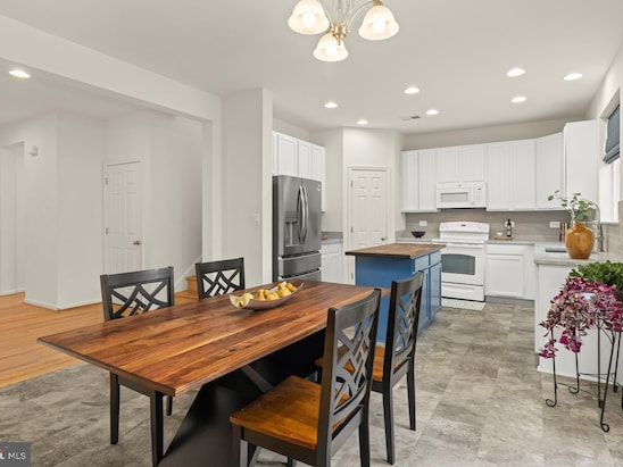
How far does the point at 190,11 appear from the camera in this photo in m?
2.80

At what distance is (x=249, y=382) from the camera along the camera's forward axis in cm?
176

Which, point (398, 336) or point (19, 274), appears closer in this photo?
point (398, 336)

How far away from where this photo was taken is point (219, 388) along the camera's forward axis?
1.80m

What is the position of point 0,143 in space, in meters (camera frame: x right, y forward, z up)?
(-4.89, 6.12, 1.41)

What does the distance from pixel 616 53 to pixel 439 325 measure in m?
3.08

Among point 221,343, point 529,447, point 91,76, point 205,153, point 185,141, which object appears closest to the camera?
point 221,343

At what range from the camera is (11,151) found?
20.3 ft

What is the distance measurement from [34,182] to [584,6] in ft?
21.8

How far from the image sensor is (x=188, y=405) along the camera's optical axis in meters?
2.54

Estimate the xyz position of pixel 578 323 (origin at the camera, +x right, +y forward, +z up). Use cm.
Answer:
(161, 228, -54)

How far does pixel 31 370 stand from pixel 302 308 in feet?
8.48

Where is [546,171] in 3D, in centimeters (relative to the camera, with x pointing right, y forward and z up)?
(330, 531, 88)

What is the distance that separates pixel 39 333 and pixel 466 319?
482 cm

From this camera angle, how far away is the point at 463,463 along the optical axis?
1.88m

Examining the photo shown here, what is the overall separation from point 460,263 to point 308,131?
10.5ft

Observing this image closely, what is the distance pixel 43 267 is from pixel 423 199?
5.77 metres

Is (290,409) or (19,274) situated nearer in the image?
(290,409)

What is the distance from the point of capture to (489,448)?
200cm

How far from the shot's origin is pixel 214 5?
2.71 m

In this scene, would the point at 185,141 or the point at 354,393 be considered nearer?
the point at 354,393

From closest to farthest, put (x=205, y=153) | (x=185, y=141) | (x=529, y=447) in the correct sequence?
(x=529, y=447) → (x=205, y=153) → (x=185, y=141)

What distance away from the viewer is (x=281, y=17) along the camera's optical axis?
2856 mm
